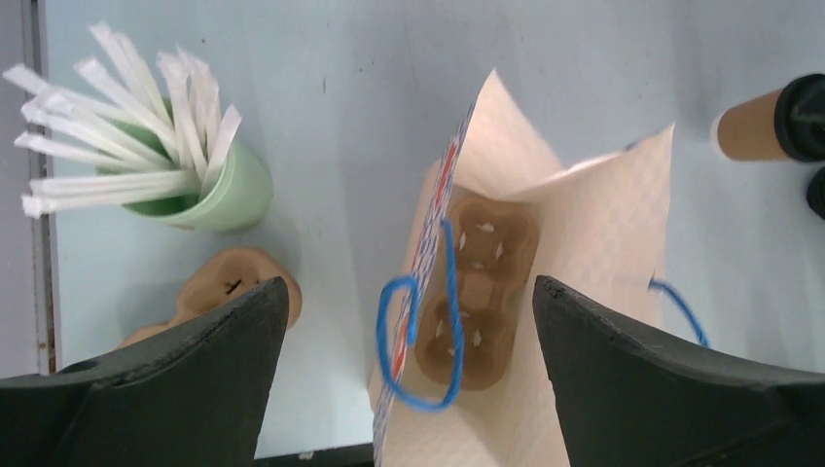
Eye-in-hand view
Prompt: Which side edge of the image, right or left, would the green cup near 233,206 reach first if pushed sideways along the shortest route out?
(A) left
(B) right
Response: (A)

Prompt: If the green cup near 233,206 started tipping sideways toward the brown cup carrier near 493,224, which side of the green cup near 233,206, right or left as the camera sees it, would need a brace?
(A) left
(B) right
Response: (B)

